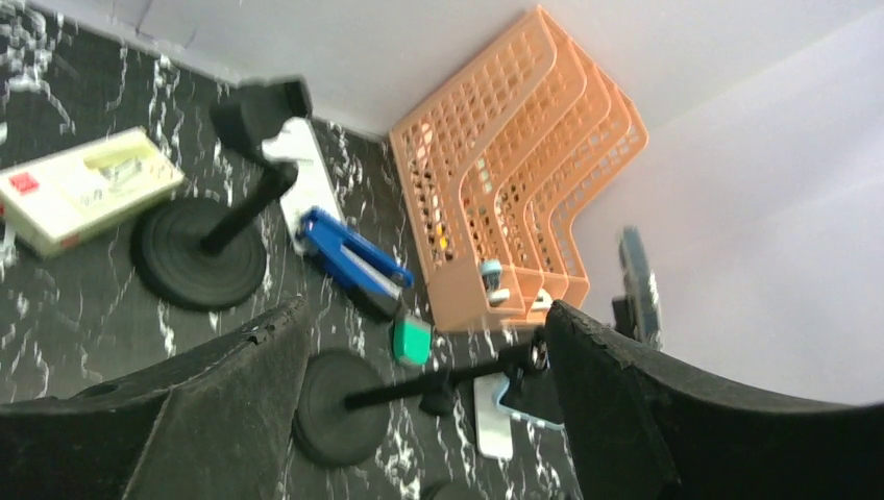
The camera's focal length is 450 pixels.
Operator: which way does the blue stapler need to move to get to the white box located at (x=83, y=188)? left or right?
Robot: Left.
Operator: is the white box located at (x=83, y=188) closer to the camera than the blue stapler or farther? one word please
Robot: Closer.
